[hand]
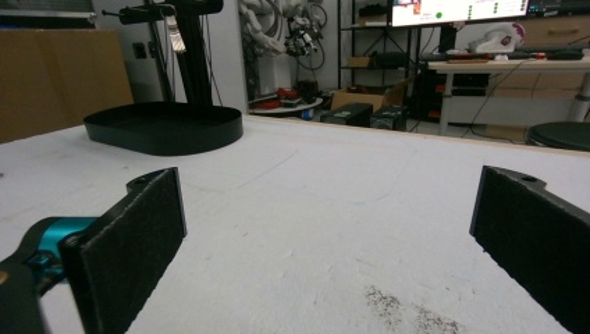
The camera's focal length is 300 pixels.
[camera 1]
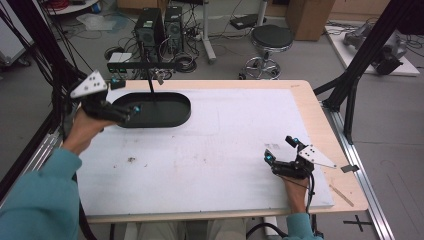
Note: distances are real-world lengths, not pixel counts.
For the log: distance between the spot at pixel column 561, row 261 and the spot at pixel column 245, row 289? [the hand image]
15.0 cm

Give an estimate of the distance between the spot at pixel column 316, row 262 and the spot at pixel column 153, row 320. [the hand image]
9.8 cm

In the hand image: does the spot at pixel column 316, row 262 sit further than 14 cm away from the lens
yes

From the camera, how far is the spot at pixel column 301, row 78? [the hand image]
350.7 cm

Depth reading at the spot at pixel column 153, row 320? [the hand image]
16.0 cm

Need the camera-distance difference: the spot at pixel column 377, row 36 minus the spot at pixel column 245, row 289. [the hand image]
276.7 cm

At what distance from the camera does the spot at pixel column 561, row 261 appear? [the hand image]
6.6 cm

